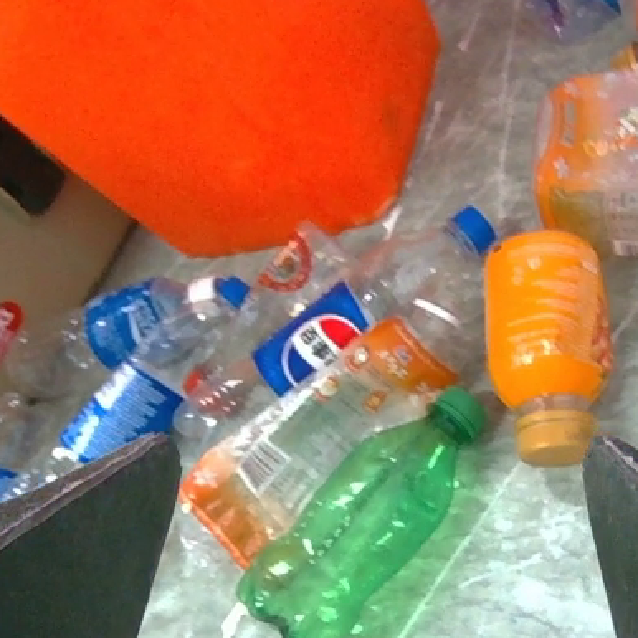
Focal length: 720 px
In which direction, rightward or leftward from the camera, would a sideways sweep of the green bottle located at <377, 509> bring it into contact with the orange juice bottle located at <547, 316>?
Rightward.
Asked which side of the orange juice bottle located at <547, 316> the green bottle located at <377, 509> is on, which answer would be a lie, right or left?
Right.
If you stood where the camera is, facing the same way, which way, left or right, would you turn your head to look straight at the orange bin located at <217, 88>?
Left.
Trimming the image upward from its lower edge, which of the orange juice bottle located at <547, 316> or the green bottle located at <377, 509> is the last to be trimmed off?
The orange juice bottle.
